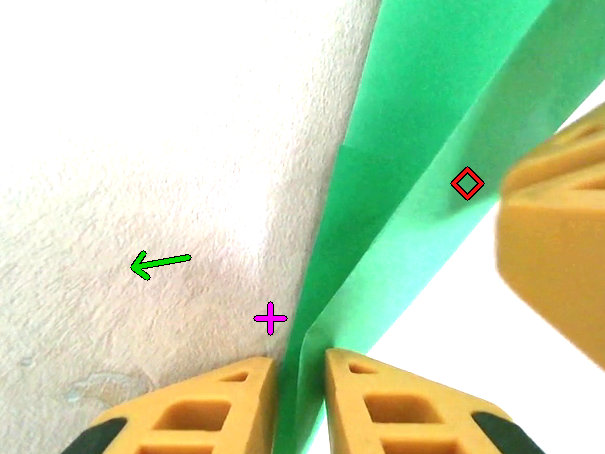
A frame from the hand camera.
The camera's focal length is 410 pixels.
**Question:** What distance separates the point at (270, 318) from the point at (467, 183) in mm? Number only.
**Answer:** 53

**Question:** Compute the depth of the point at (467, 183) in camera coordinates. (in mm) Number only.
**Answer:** 90

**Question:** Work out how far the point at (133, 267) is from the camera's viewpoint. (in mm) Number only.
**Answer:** 74

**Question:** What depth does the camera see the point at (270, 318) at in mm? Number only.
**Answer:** 91

